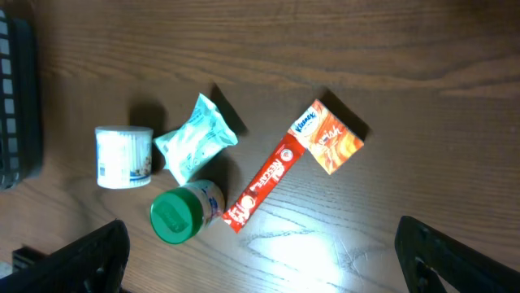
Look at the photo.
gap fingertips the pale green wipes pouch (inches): 11
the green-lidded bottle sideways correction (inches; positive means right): -3
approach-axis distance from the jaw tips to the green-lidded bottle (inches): 7
